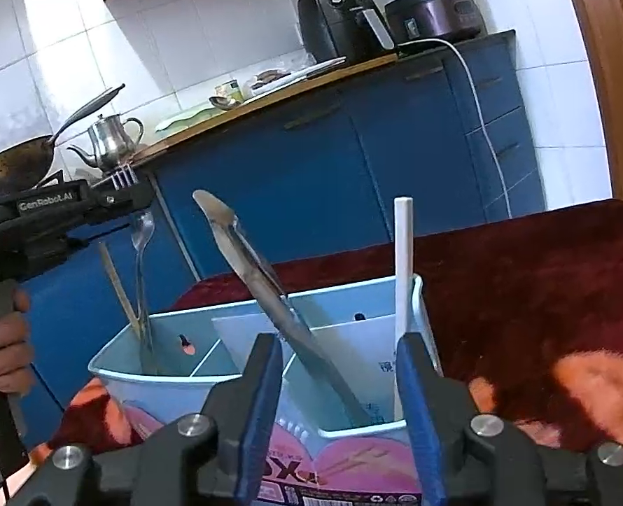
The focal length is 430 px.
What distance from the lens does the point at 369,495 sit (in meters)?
0.18

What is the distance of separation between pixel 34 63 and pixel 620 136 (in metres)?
1.75

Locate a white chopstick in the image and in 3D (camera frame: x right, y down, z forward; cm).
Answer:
(403, 268), at (4.0, 0.7, 18.4)

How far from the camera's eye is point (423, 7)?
3.875ft

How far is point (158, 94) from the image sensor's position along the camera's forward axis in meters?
1.18

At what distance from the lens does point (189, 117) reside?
111.2cm

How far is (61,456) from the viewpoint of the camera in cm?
6.9

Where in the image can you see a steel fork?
(141, 254)

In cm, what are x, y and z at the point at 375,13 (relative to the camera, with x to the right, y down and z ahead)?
(17.6, -68.3, 108.2)

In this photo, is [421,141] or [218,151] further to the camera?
[421,141]

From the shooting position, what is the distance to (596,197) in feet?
4.17

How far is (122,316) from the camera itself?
744 mm

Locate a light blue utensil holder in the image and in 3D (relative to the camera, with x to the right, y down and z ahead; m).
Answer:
[306,406], at (-0.002, 0.063, 0.168)

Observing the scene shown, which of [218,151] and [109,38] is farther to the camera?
[109,38]

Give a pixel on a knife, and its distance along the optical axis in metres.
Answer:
[265, 282], 0.208 metres

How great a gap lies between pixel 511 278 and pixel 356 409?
18.9 cm

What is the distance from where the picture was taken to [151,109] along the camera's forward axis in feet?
3.85

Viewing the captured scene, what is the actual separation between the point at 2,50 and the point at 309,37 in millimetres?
953

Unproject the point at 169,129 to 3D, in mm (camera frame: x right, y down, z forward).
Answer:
(-393, -334, 1096)

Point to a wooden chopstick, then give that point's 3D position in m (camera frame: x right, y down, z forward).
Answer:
(120, 292), at (-0.119, 0.025, 0.248)

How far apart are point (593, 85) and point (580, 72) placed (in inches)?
2.36

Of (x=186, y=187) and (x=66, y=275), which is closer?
(x=66, y=275)
